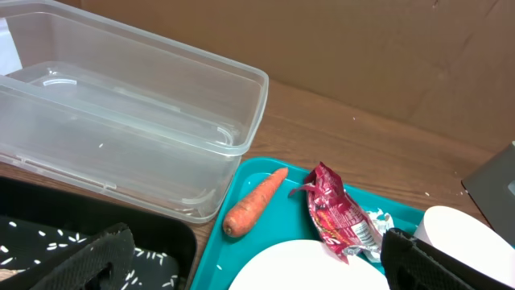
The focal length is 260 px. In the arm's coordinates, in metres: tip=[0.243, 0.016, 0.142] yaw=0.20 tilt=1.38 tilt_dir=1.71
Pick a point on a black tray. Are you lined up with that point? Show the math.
Black tray: pixel (65, 210)
Where the gripper would land if it went straight down: below the picture
Gap right in the picture ≈ -0.126 m
Gap up in the picture ≈ 0.081 m
Picture right, in the arm's axes = (cos(yaw), sin(yaw)) = (cos(0.20), sin(0.20)) = (0.980, 0.199)
Picture up, in the arm's axes = (-sin(yaw), cos(yaw)) = (-0.199, 0.980)
Move = gap right × picture right + gap up × picture up = -0.126 × (0.980, 0.199) + 0.081 × (-0.199, 0.980) = (-0.140, 0.054) m
Goal = tip + move = (0.243, 0.016) + (-0.140, 0.054) = (0.103, 0.070) m
Length of the move = √((-0.140)² + 0.054²) = 0.150 m
Lined up (within 0.02 m)? 0.150 ≥ 0.02, so no
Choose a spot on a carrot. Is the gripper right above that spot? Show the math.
Carrot: pixel (242, 217)
Where the gripper would land if it went straight down: below the picture
Gap right in the picture ≈ 0.022 m
Gap up in the picture ≈ 0.103 m
Picture right, in the arm's axes = (cos(yaw), sin(yaw)) = (cos(0.20), sin(0.20)) = (0.980, 0.199)
Picture up, in the arm's axes = (-sin(yaw), cos(yaw)) = (-0.199, 0.980)
Move = gap right × picture right + gap up × picture up = 0.022 × (0.980, 0.199) + 0.103 × (-0.199, 0.980) = (0.001, 0.105) m
Goal = tip + move = (0.243, 0.016) + (0.001, 0.105) = (0.244, 0.121) m
Length of the move = √(0.001² + 0.105²) = 0.105 m
Lined up (within 0.02 m)? 0.105 ≥ 0.02, so no
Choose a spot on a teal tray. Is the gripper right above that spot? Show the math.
Teal tray: pixel (285, 224)
Where the gripper would land if it went straight down: below the picture
Gap right in the picture ≈ 0.079 m
Gap up in the picture ≈ 0.126 m
Picture right, in the arm's axes = (cos(yaw), sin(yaw)) = (cos(0.20), sin(0.20)) = (0.980, 0.199)
Picture up, in the arm's axes = (-sin(yaw), cos(yaw)) = (-0.199, 0.980)
Move = gap right × picture right + gap up × picture up = 0.079 × (0.980, 0.199) + 0.126 × (-0.199, 0.980) = (0.052, 0.139) m
Goal = tip + move = (0.243, 0.016) + (0.052, 0.139) = (0.295, 0.155) m
Length of the move = √(0.052² + 0.139²) = 0.148 m
Lined up (within 0.02 m)? 0.148 ≥ 0.02, so no
